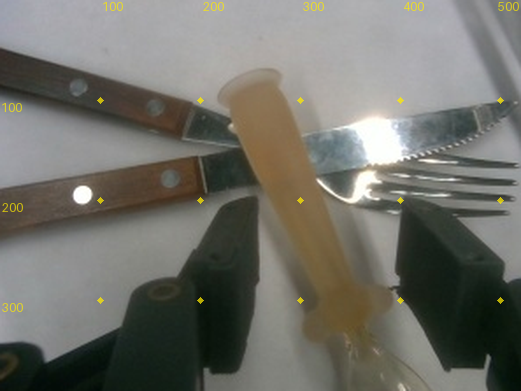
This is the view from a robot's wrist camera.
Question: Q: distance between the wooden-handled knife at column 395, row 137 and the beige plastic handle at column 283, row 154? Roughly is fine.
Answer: 4 centimeters

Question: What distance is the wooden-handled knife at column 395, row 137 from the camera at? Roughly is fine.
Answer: 12 centimeters

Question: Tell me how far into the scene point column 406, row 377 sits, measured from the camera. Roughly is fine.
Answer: 11 centimeters

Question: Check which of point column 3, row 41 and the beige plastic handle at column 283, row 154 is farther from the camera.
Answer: point column 3, row 41

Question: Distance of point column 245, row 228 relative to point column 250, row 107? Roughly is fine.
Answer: 5 centimeters

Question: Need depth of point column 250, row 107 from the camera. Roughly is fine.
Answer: 12 centimeters

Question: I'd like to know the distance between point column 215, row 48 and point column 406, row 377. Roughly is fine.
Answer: 13 centimeters

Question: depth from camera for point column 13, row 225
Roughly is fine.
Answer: 12 centimeters

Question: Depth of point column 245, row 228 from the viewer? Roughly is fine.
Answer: 9 centimeters

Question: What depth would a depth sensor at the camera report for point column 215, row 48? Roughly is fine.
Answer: 14 centimeters

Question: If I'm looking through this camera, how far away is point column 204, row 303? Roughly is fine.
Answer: 7 centimeters

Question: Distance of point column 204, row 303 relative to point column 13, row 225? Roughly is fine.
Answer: 8 centimeters

